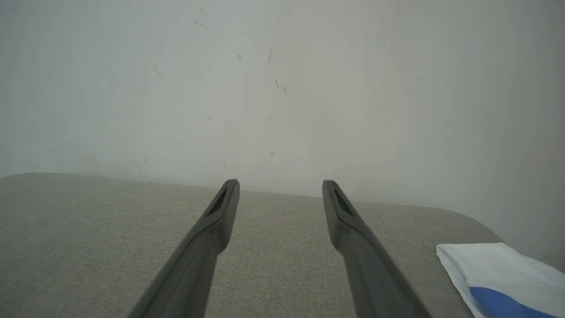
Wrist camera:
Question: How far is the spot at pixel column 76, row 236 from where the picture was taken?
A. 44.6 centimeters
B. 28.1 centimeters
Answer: B. 28.1 centimeters

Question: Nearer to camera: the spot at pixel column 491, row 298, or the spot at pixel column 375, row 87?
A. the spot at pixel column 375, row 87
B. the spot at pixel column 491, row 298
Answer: B. the spot at pixel column 491, row 298

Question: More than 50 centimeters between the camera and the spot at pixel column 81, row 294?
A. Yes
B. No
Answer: B. No

